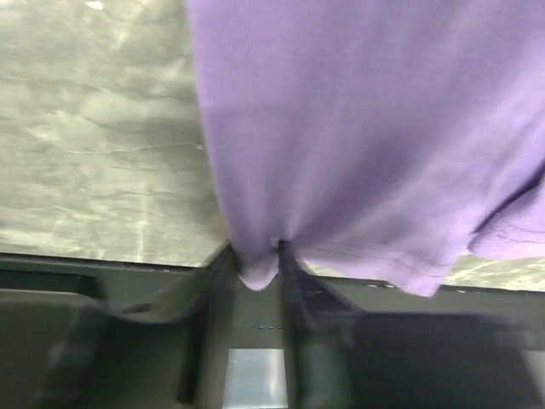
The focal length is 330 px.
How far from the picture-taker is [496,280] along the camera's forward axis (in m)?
0.202

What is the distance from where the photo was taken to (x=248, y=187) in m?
0.118

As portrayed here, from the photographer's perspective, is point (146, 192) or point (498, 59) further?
point (146, 192)

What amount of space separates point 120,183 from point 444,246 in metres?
0.142

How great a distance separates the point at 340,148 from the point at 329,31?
3.8 centimetres

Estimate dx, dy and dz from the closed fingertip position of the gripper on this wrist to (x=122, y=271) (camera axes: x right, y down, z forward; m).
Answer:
(-0.067, 0.014, 0.013)

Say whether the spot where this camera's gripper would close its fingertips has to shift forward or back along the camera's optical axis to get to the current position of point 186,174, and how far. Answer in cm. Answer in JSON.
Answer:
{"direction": "back", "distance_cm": 3.6}

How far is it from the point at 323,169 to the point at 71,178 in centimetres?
8.5

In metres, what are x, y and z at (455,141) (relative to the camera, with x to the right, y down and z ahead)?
(0.059, -0.021, 0.106)

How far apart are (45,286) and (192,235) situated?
0.080 metres

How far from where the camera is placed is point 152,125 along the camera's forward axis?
96 mm

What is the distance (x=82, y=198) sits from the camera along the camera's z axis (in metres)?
0.120

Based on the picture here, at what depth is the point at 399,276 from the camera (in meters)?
0.175

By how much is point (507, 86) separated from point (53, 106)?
12.4cm

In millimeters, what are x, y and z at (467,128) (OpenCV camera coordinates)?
(60, -24, 102)

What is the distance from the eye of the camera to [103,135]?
9.8cm

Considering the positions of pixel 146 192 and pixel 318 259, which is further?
pixel 318 259

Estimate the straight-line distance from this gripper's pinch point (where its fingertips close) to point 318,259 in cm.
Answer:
3.2

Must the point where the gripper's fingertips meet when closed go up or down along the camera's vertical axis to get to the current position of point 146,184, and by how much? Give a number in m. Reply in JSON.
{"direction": "up", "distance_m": 0.025}

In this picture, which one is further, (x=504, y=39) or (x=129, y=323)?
(x=504, y=39)

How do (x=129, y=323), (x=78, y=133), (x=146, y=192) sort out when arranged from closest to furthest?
1. (x=129, y=323)
2. (x=78, y=133)
3. (x=146, y=192)

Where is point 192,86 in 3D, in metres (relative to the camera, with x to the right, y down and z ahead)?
(-0.021, -0.031, 0.087)

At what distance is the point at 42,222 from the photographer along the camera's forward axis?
0.427 ft

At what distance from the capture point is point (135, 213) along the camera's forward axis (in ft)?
0.422

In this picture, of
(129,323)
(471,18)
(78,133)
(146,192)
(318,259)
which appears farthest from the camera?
(318,259)

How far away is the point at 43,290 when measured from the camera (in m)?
0.158

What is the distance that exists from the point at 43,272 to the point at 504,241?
0.707 feet
